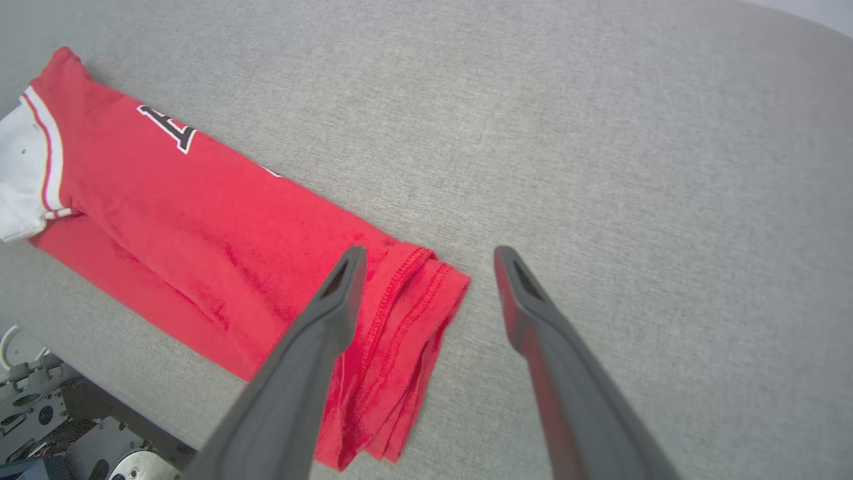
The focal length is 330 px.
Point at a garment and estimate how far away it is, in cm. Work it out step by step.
Position in the image: (200, 237)
Edge pixels: (173, 336), (266, 169)
Apparent size = √((266 − 173)² + (336 − 169)²) = 191 px
Real size ≈ 12.9 cm
Depth = focal length × real size ÷ apparent size = 330 × 12.9 ÷ 191 = 22.3 cm
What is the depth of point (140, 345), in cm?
22.4
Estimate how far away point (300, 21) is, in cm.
30.3
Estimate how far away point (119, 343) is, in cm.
22.7
